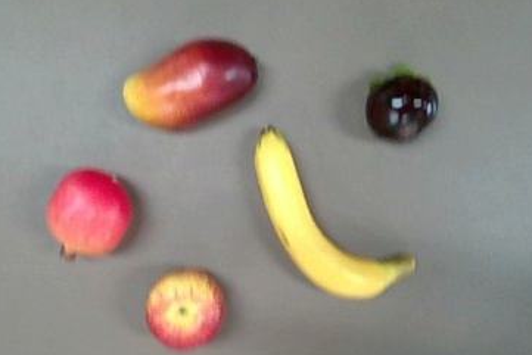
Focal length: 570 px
Seen from the wrist camera, is moving the apple at (186,304) toward the dark fruit at (401,105) a move to the right or to the left?
a. left
b. right
b.
Is a gripper opening of 2.6 cm wide enough to fit around the dark fruit at (401,105)?
a. No
b. Yes
a.
Horizontal position check: is the banana at (339,273) right or left of the apple at (186,304) in the image?
a. left
b. right
b.
